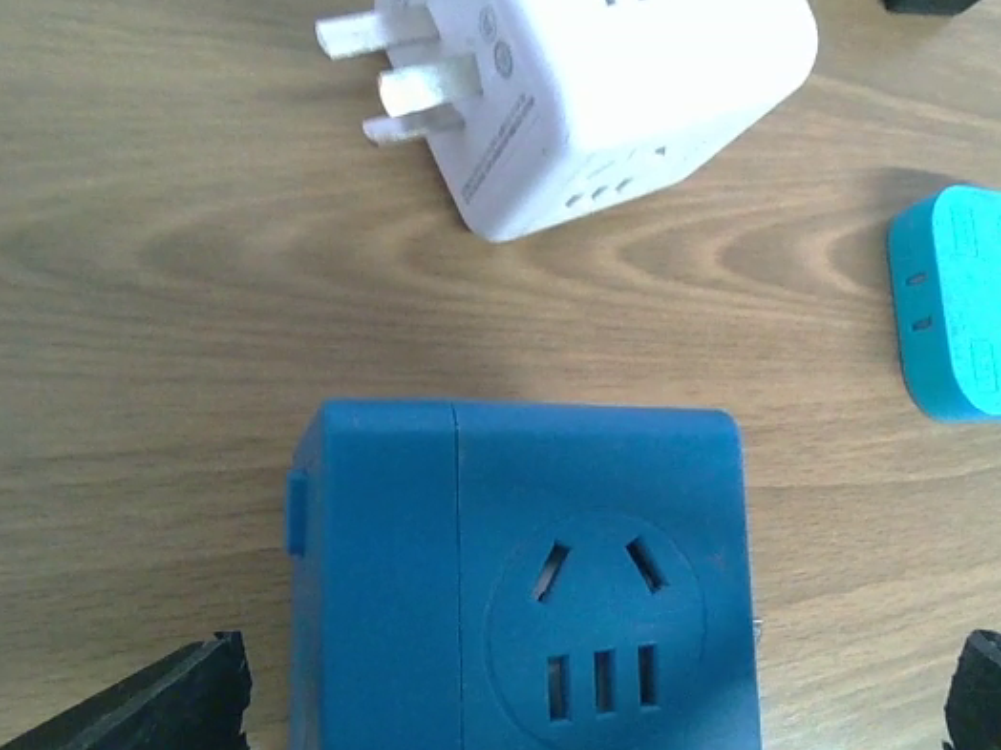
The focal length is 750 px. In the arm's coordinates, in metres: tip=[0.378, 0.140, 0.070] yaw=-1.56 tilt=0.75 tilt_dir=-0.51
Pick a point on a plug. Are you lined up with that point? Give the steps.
Plug: at (526, 630)
Spot straight below the gripper: (595, 684)
Error right in the image ~ -0.010 m
Error up in the image ~ 0.007 m
Image right, in the arm's axes = (cos(yaw), sin(yaw)) = (cos(-1.56), sin(-1.56)) = (0.011, -1.000)
Image up, in the arm's axes = (-sin(yaw), cos(yaw)) = (1.000, 0.011)
Move = error right * image right + error up * image up = -0.010 * (0.011, -1.000) + 0.007 * (1.000, 0.011) = (0.007, 0.010) m
New position = tip + move = (0.378, 0.140) + (0.007, 0.010) = (0.385, 0.150) m
Distance to move = sqrt(0.007**2 + 0.010**2) = 0.012 m
Lined up (within 0.02 m)? 0.012 < 0.02, so yes
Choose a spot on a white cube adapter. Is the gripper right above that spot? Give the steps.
White cube adapter: at (583, 75)
Spot straight below the gripper: (595, 684)
Error right in the image ~ -0.001 m
Error up in the image ~ 0.086 m
Image right, in the arm's axes = (cos(yaw), sin(yaw)) = (cos(-1.56), sin(-1.56)) = (0.011, -1.000)
Image up, in the arm's axes = (-sin(yaw), cos(yaw)) = (1.000, 0.011)
Move = error right * image right + error up * image up = -0.001 * (0.011, -1.000) + 0.086 * (1.000, 0.011) = (0.086, 0.002) m
New position = tip + move = (0.378, 0.140) + (0.086, 0.002) = (0.464, 0.142) m
Distance to move = sqrt(0.086**2 + 0.002**2) = 0.086 m
Lined up (within 0.02 m)? 0.086 >= 0.02, so no
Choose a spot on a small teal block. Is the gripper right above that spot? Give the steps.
Small teal block: at (982, 304)
Spot straight below the gripper: (595, 684)
Error right in the image ~ 0.136 m
Error up in the image ~ 0.083 m
Image right, in the arm's axes = (cos(yaw), sin(yaw)) = (cos(-1.56), sin(-1.56)) = (0.011, -1.000)
Image up, in the arm's axes = (-sin(yaw), cos(yaw)) = (1.000, 0.011)
Move = error right * image right + error up * image up = 0.136 * (0.011, -1.000) + 0.083 * (1.000, 0.011) = (0.084, -0.135) m
New position = tip + move = (0.378, 0.140) + (0.084, -0.135) = (0.462, 0.005) m
Distance to move = sqrt(0.084**2 + (-0.135)**2) = 0.159 m
Lined up (within 0.02 m)? 0.159 >= 0.02, so no
